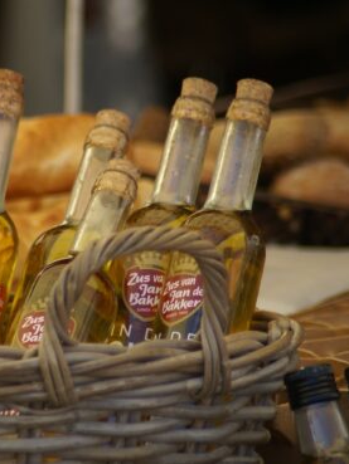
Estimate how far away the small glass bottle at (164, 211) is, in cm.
500.0
